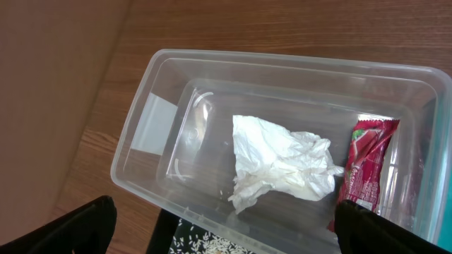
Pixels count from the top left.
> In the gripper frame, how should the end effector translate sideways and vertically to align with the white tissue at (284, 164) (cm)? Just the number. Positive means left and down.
-6.9, 8.6
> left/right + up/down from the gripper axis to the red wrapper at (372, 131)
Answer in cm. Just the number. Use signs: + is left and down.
-16.5, 4.5
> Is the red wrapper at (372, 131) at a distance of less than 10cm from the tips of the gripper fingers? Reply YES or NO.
NO
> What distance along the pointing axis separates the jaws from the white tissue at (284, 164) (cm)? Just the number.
15.3
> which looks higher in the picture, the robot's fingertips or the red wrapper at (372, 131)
the red wrapper at (372, 131)
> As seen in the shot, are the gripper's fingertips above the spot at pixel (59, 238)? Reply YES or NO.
YES
